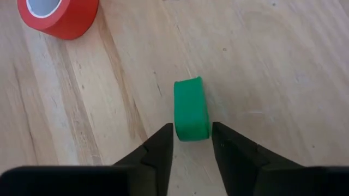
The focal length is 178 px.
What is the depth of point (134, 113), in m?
0.135
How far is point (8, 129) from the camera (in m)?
0.181
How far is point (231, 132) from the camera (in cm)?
8.9
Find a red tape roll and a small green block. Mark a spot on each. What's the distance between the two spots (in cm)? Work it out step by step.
Red tape roll: at (57, 16), depth ≈ 13.2 cm
Small green block: at (191, 110), depth ≈ 9.9 cm
Gap in the image plane ≈ 12.0 cm
Depth gap = 13.2 − 9.9 = 3.3 cm
Distance = √(gap in the image plane² + depth gap²) = √(12.0² + 3.3²) = 12.4 cm
